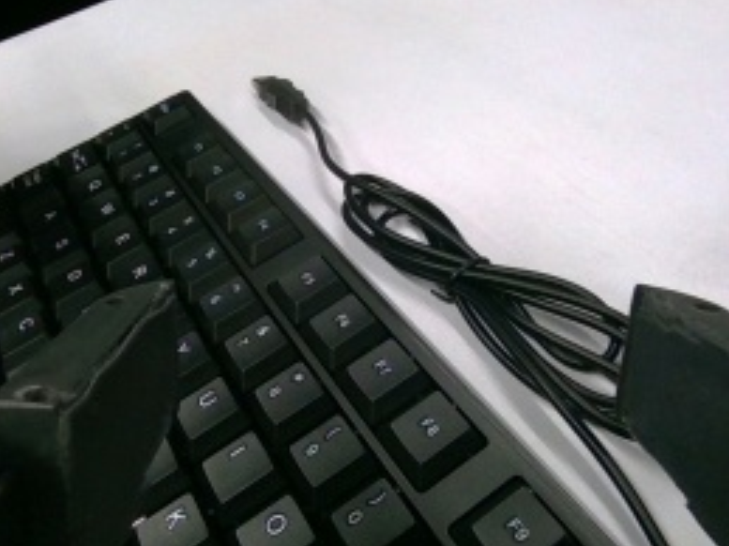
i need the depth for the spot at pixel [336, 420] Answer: 14.3 cm
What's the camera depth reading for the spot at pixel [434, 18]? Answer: 30.8 cm
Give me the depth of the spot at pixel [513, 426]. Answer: 16.0 cm
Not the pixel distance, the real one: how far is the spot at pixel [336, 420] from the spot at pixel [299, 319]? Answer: 3.5 cm
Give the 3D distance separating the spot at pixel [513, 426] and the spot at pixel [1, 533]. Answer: 12.6 cm
